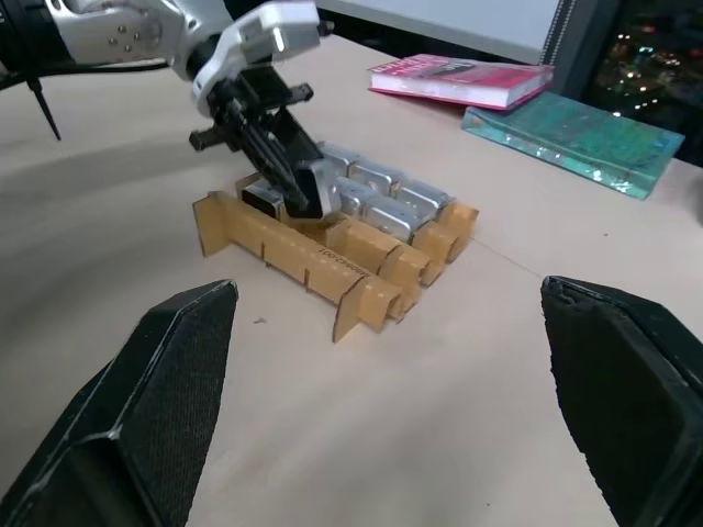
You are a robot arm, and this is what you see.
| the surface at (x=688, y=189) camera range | 533 millimeters. |
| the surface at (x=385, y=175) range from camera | 382 millimeters. |
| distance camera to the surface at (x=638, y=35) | 832 millimeters. |
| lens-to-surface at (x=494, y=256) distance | 389 millimeters. |
